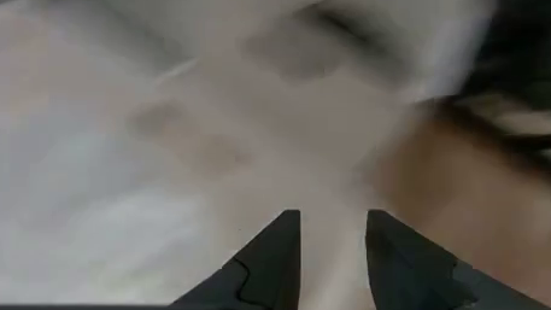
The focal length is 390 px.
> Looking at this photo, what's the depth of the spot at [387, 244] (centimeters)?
approximately 8.3 centimeters
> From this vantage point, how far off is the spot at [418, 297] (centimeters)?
approximately 6.9 centimeters
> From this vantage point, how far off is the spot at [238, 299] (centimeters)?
approximately 6.0 centimeters
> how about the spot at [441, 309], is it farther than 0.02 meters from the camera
yes
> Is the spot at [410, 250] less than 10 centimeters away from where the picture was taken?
yes
